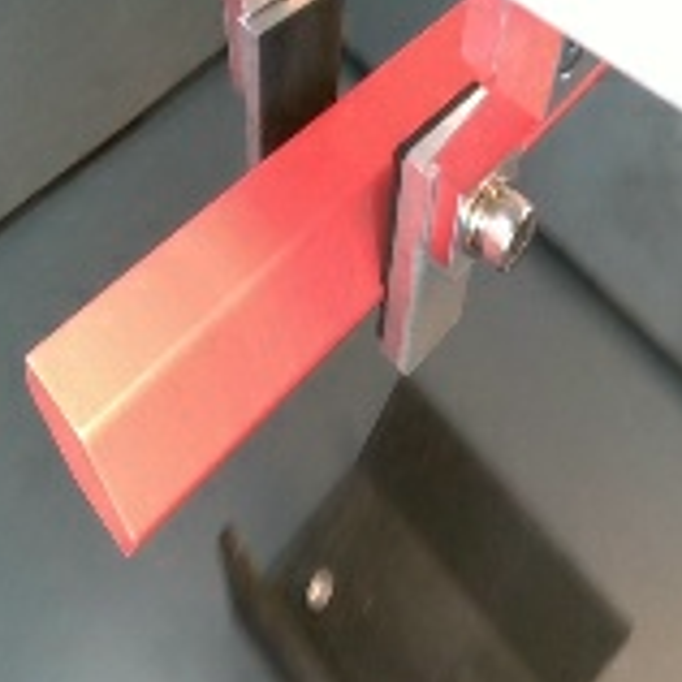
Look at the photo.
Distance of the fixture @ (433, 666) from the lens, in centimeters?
Around 27.7 centimeters.
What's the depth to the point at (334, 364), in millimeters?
Around 343 millimeters.
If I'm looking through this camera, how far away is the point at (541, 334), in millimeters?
Around 359 millimeters.
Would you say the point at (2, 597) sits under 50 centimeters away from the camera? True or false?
True.
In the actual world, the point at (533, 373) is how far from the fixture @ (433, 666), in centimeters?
Around 12.8 centimeters.
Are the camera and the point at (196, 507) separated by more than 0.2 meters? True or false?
True.
